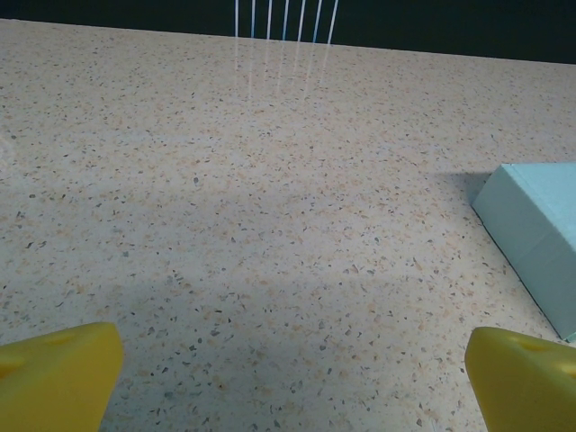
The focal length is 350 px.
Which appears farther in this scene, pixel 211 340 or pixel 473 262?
pixel 473 262

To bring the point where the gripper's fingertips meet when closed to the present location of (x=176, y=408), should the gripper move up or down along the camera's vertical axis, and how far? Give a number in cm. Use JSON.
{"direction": "down", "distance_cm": 4.8}

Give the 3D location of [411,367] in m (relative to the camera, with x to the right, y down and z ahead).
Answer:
(0.061, 0.075, 0.171)

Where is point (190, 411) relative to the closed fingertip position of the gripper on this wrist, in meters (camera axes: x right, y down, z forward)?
(-0.043, 0.049, 0.054)

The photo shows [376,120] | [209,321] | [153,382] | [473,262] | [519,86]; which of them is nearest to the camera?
[153,382]

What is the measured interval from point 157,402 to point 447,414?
129 millimetres

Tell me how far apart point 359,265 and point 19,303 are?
17.9 cm

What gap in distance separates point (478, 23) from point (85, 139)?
0.45 meters

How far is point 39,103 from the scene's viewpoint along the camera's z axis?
279 millimetres

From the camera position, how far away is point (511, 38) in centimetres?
43.9

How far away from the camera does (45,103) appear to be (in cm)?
28.0

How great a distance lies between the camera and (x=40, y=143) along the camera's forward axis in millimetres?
249

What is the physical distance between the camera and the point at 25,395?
6.3 centimetres

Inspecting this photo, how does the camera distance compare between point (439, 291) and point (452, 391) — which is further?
point (439, 291)

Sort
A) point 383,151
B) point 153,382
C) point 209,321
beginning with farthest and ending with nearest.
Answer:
point 383,151 > point 209,321 > point 153,382

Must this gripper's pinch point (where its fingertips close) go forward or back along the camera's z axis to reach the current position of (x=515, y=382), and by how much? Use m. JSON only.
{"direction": "back", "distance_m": 0.019}

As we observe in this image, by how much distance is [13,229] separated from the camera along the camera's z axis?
0.20 meters

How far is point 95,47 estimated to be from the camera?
13.91 inches

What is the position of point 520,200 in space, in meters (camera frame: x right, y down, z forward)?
(0.142, -0.009, 0.211)

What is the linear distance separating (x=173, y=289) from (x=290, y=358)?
70mm

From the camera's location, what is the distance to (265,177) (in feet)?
0.82

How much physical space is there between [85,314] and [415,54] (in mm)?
444

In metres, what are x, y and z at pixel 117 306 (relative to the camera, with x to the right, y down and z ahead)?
(-0.086, 0.046, 0.175)

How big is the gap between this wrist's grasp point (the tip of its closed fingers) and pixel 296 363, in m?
0.08

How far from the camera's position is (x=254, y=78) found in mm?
344

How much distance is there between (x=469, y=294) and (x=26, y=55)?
42.2cm
